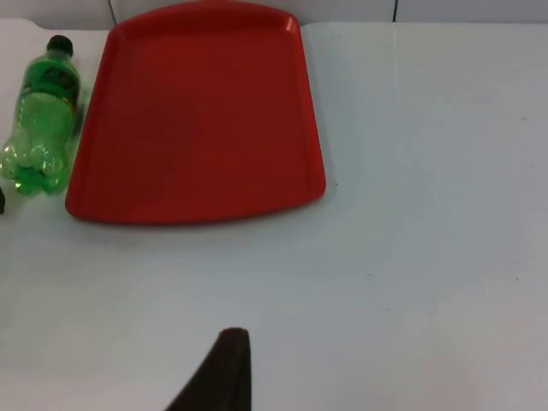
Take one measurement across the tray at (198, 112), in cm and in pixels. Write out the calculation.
Real span ≈ 25.6 cm
Edge pixels: (86, 119), (312, 103)
Apparent span = √((312 − 86)² + (119 − 103)²) = 227 px
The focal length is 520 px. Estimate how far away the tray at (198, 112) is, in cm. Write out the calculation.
Distance from the camera = focal length × real span / apparent span = 520 × 25.6 / 227 = 58.6 cm
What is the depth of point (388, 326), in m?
0.423
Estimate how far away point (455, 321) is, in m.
0.424
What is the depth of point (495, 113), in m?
0.589
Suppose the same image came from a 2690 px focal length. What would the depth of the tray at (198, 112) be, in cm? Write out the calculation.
Distance from the camera = focal length × real span / apparent span = 2690 × 25.6 / 227 = 303.4 cm
